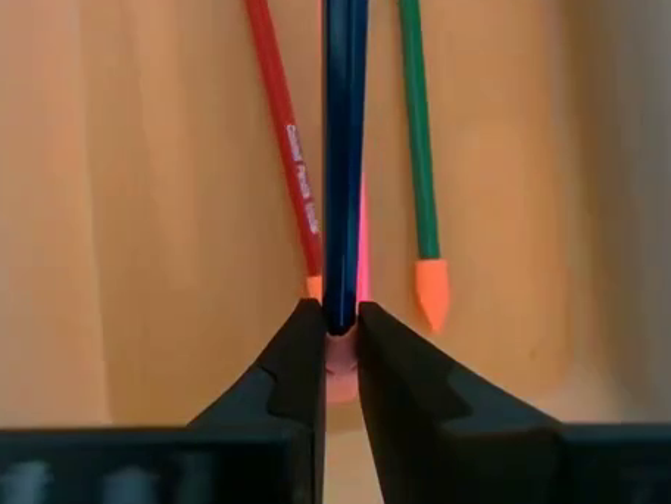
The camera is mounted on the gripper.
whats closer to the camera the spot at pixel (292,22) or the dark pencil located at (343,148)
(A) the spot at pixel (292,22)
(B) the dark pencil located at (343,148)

B

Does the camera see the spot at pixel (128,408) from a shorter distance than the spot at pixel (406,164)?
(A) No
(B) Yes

B

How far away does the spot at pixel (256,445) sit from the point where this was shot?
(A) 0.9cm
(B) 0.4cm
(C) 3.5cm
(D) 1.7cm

C

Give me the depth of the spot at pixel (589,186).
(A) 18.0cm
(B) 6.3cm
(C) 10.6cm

A

